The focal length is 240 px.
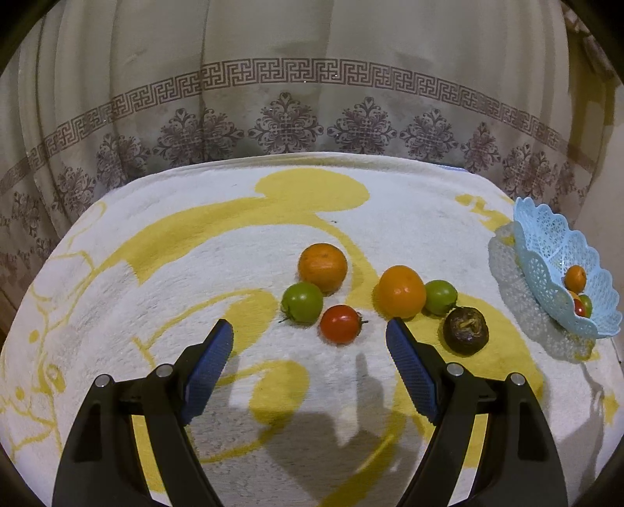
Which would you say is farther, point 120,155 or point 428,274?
point 120,155

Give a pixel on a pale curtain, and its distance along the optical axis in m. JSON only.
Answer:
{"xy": [312, 78], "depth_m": 0.339}

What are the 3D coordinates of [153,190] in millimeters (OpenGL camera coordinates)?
(-241, 103, -304)

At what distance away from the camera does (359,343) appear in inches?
6.28

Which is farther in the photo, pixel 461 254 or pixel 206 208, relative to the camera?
pixel 206 208

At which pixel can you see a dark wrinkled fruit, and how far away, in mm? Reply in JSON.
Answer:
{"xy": [465, 329], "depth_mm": 140}

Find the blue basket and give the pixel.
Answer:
(546, 249)

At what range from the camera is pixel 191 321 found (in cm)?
16.5

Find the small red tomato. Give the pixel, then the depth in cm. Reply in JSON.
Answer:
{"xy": [341, 323], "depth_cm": 15.1}

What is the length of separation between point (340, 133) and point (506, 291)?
38.5 centimetres

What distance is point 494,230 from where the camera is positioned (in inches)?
9.50

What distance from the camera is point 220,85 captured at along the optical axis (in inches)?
11.99

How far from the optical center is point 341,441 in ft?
0.36

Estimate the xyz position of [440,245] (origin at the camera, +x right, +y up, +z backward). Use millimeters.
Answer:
(141, 13, -231)

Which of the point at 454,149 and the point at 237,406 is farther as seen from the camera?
the point at 454,149

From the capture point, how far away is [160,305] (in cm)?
17.0

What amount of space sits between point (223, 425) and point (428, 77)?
22.90 inches

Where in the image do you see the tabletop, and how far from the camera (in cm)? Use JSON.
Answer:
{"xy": [390, 203], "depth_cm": 29.0}

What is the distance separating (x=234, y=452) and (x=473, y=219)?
13.49 inches

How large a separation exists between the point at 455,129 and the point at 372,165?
0.26m

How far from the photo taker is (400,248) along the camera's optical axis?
0.23m

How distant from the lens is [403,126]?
1.370ft
